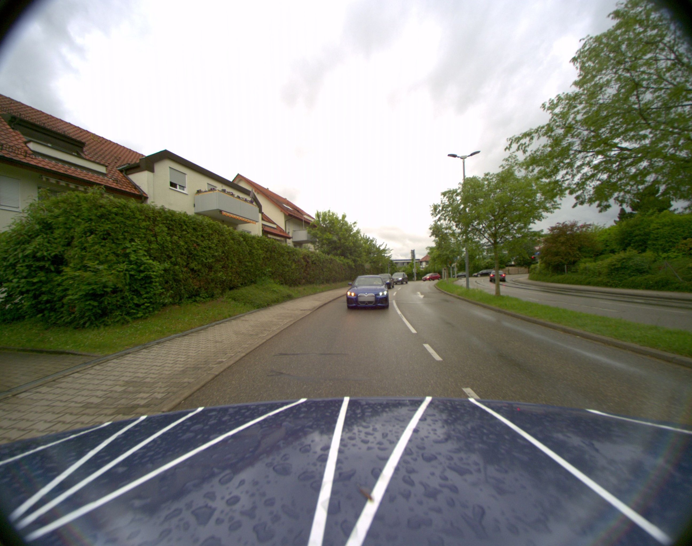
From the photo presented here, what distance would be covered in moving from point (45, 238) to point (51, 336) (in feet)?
7.85

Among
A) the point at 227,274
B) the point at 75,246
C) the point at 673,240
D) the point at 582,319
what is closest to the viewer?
the point at 75,246

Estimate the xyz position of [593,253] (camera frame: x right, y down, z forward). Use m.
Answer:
(23.22, -2.09, 22.90)

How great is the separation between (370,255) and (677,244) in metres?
30.0

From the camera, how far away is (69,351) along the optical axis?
4966 mm

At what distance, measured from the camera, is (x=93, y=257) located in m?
5.67

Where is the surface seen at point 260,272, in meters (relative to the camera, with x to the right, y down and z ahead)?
(-4.72, -0.20, 13.19)

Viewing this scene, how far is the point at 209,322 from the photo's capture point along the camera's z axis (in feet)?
25.2

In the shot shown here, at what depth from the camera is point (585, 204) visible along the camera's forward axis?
5.50 metres

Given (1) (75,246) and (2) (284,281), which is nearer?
(1) (75,246)

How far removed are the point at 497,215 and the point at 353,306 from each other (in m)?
7.16

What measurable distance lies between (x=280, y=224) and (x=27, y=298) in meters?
23.7

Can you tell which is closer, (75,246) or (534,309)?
(75,246)

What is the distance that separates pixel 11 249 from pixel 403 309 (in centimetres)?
1195

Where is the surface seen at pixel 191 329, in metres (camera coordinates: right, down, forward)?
(-4.42, 1.52, 6.91)

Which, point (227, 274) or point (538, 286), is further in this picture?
point (538, 286)

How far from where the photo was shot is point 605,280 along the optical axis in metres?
17.0

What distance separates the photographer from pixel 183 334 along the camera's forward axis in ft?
21.2

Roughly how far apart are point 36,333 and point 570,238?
3440 cm

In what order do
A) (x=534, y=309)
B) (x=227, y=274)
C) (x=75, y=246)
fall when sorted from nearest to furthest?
1. (x=75, y=246)
2. (x=534, y=309)
3. (x=227, y=274)

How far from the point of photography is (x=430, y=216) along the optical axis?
12709 mm

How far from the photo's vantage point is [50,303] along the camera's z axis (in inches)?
231

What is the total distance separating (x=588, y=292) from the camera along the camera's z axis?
1610 centimetres
